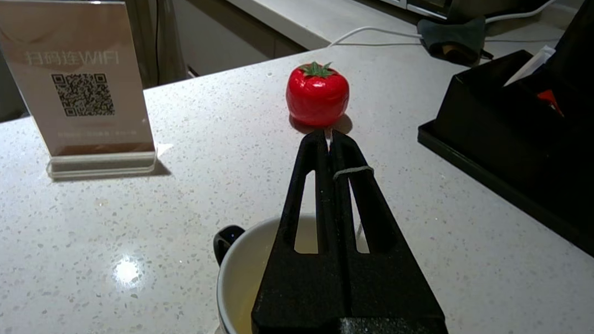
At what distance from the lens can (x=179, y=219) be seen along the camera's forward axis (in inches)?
12.74

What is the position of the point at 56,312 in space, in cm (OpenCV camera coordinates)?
(-17.0, 10.3, 25.4)

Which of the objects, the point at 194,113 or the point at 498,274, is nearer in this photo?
the point at 498,274

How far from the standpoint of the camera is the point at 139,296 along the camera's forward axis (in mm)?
268

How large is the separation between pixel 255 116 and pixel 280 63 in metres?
0.153

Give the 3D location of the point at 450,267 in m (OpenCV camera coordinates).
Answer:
(0.134, 0.088, 0.314)

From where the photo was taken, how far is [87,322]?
0.251m

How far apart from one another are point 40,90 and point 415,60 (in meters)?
0.538

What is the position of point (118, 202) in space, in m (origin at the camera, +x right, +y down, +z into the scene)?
(-0.165, 0.033, 0.333)

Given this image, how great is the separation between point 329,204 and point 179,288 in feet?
0.737

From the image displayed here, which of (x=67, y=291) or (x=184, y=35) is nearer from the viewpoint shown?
(x=67, y=291)

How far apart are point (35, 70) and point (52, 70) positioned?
0.042 feet

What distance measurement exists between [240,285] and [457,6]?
27.10 inches

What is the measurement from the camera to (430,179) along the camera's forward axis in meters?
0.393

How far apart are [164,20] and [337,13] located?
2.891 feet

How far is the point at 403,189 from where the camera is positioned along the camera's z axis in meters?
0.380

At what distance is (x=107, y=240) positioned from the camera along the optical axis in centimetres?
30.1

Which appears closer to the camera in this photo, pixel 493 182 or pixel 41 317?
pixel 41 317

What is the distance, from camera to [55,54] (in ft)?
0.964

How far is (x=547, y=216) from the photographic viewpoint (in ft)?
1.144

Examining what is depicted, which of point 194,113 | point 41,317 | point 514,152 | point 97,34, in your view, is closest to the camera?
point 41,317

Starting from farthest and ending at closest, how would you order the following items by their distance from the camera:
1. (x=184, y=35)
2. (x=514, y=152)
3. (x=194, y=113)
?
(x=184, y=35) → (x=194, y=113) → (x=514, y=152)

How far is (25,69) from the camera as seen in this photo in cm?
29.7
